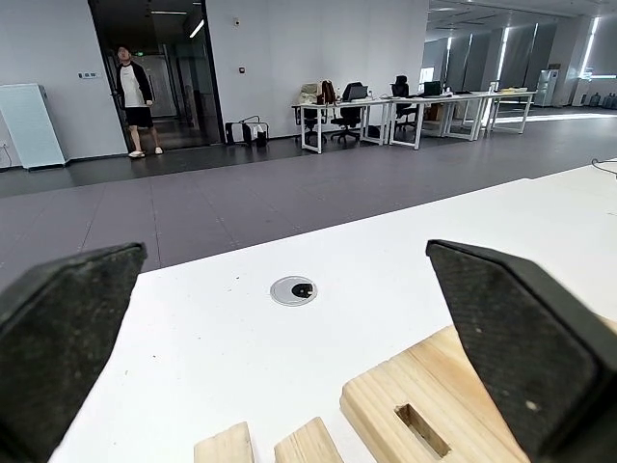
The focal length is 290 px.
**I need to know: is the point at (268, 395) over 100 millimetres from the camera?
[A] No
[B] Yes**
B

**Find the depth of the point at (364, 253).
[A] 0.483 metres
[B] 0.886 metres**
A

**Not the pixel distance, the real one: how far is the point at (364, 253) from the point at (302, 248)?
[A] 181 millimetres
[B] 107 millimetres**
B

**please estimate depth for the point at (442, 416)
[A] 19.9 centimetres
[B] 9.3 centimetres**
A

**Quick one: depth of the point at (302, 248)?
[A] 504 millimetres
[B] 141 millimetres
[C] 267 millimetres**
A

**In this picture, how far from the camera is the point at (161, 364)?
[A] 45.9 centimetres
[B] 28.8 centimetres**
B

